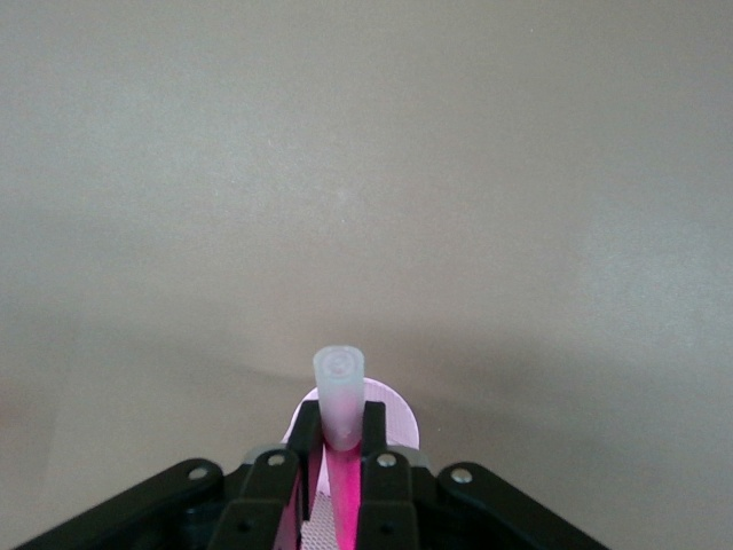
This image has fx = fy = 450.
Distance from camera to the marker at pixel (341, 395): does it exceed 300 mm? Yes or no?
no

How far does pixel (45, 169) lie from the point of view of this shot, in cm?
It's 28.2 cm away.

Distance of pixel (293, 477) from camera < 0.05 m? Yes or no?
no

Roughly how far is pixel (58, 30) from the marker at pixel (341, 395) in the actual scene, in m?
About 0.304 m.

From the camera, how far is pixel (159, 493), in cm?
Looks like 10.3 cm.

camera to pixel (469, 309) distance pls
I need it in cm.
Estimated at 27.7 cm.

